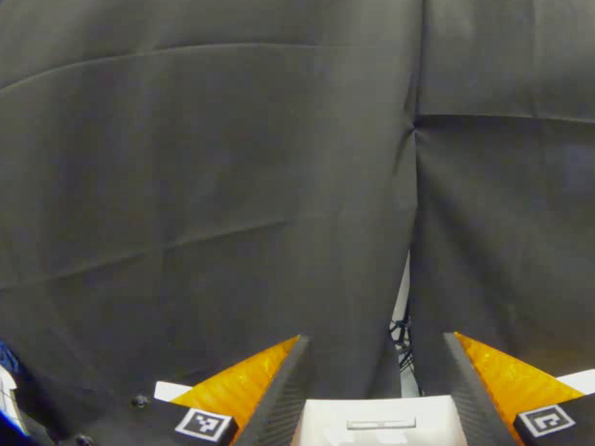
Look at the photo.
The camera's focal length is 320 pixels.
In this picture, how far from the camera is the surface at column 320, row 223 in centimetres?

59.1 cm

Is it the case that the surface at column 334, row 75 is closer to the camera than the surface at column 521, row 281? (yes/no)

no

What's the distance from my viewpoint to the surface at column 459, row 203 in centimetres?

52.9 cm

Give the 3D distance separating the surface at column 521, row 281 and the surface at column 459, row 203. Give it in centimetres.

21.0 cm

So how far away from us is the surface at column 243, row 101 in this picture in centimetres?

49.4 cm

